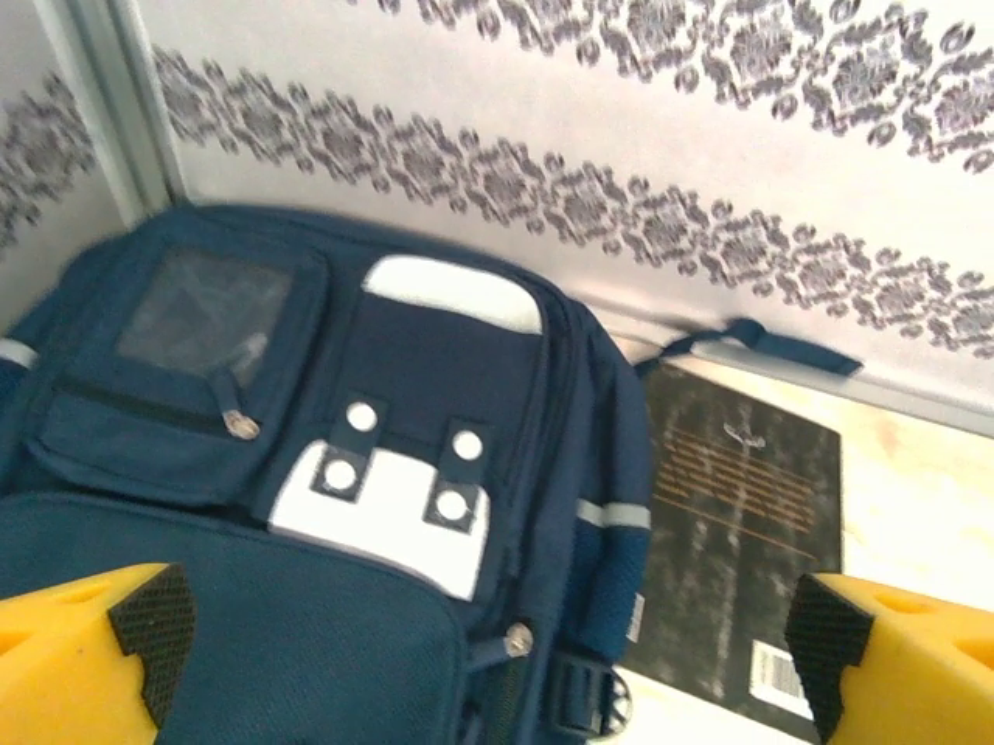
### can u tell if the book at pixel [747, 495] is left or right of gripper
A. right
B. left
A

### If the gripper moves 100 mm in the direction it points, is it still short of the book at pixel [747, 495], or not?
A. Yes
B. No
A

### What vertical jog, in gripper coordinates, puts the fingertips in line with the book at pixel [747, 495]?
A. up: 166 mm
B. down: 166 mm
B

